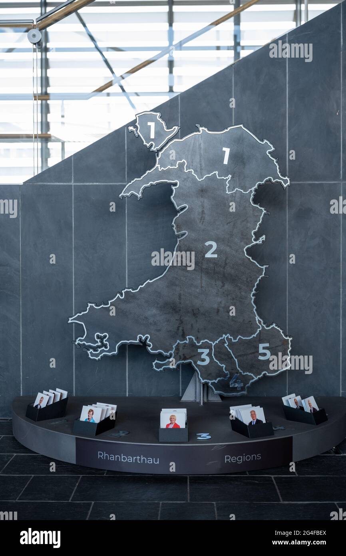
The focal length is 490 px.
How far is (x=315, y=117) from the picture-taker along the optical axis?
17.8 ft

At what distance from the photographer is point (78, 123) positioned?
5.41m

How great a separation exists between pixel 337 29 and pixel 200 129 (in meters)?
2.10

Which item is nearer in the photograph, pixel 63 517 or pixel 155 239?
pixel 63 517

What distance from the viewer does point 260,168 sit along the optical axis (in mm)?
4789

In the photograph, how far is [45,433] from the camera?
439 centimetres

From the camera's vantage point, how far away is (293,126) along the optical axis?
5441mm

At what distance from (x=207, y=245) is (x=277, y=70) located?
7.26 ft

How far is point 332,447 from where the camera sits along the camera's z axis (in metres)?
4.59

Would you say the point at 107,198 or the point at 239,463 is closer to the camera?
the point at 239,463

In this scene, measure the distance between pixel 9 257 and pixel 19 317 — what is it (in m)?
0.69

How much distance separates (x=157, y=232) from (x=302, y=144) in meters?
1.86

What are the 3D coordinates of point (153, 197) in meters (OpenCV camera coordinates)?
(-0.22, -0.88, 5.40)

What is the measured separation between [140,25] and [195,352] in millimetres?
3565

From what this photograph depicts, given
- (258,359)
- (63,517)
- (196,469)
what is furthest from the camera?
(258,359)

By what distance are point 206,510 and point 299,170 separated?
3.63m

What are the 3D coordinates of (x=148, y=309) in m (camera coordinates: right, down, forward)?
(-0.24, 0.31, 4.81)

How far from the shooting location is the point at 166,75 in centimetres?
538

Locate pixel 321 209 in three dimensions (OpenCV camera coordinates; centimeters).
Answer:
(164, -76, 547)

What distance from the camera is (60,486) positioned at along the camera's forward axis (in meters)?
3.85

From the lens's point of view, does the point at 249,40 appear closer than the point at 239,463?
No

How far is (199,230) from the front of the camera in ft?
15.8

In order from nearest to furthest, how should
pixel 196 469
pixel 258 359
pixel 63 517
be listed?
pixel 63 517, pixel 196 469, pixel 258 359
